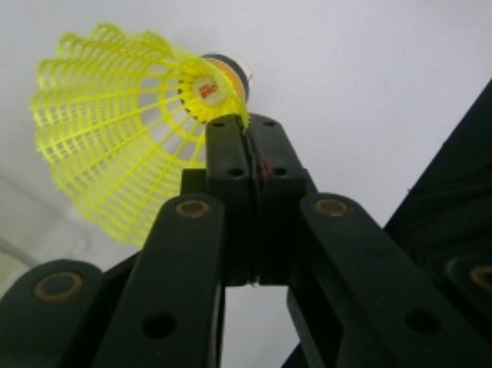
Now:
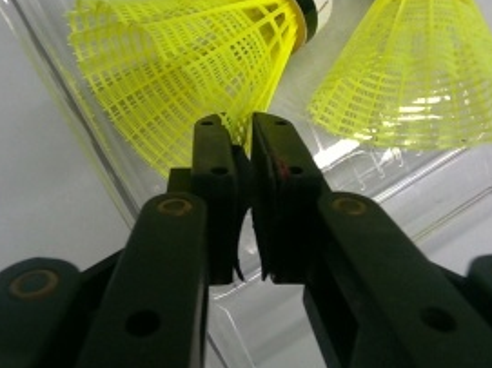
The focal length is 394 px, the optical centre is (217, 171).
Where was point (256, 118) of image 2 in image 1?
moved
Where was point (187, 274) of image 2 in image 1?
on the gripper
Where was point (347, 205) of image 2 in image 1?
on the gripper
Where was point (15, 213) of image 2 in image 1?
out of view
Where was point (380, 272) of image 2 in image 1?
on the gripper
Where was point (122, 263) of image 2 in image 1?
on the gripper
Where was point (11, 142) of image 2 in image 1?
out of view
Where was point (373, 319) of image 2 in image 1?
on the gripper
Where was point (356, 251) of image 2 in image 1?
on the gripper
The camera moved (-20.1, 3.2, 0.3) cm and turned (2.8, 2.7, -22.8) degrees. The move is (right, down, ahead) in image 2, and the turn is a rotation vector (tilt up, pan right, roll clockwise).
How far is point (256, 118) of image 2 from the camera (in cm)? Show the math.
Same point in image 1: it moved, so can't triangulate
Depth ≈ 11.3 cm
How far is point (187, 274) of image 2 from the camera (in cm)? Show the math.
Same point in image 1: it moves with the camera, so can't triangulate
Depth ≈ 6.1 cm
